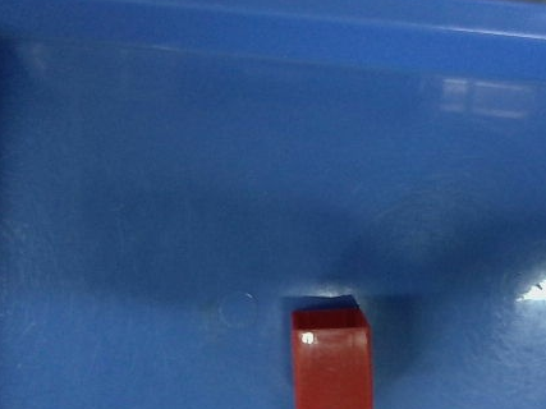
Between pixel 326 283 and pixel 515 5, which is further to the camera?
pixel 326 283

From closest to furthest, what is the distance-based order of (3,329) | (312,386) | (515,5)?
1. (515,5)
2. (312,386)
3. (3,329)

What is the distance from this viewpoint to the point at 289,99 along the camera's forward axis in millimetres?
253

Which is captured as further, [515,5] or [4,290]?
[4,290]

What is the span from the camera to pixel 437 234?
0.256 meters

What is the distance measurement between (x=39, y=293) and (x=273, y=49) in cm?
14.1

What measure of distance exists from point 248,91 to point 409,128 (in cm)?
7.0

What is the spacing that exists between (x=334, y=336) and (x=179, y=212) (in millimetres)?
84

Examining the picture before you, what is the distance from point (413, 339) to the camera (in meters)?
0.259

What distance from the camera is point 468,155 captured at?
0.254m

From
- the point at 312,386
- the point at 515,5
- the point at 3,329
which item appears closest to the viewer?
the point at 515,5

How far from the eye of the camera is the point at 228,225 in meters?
0.256

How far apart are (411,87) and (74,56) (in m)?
0.139

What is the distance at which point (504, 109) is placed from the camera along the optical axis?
0.253 meters

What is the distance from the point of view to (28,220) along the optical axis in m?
0.255

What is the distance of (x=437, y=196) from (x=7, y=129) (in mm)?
182

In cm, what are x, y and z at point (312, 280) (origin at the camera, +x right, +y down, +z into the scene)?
(1.7, 3.3, 25.8)

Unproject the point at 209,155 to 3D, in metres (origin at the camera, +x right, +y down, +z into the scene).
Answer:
(-0.027, -0.021, 0.254)

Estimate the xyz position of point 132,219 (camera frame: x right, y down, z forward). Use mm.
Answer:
(-59, 6, 256)

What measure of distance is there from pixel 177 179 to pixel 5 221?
0.072 m

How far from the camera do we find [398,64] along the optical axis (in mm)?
249

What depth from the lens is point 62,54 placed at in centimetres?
25.1
